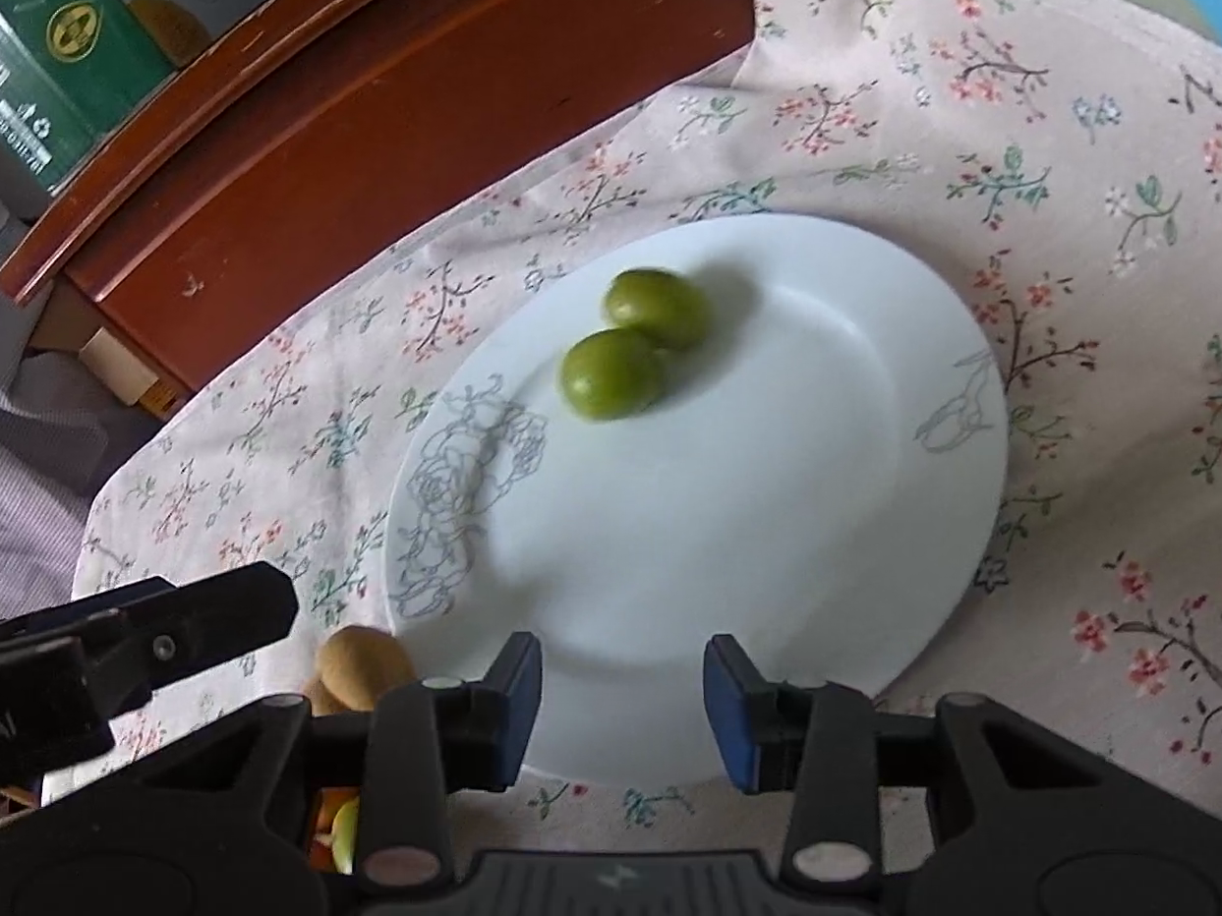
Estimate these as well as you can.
Which is the more distant of the white plate and the green fruit at (666, 308)?
=> the green fruit
How far do you reckon the green fruit at (666, 308) is from the white plate at (808, 494)? Roughly is fine.
=> approximately 3in
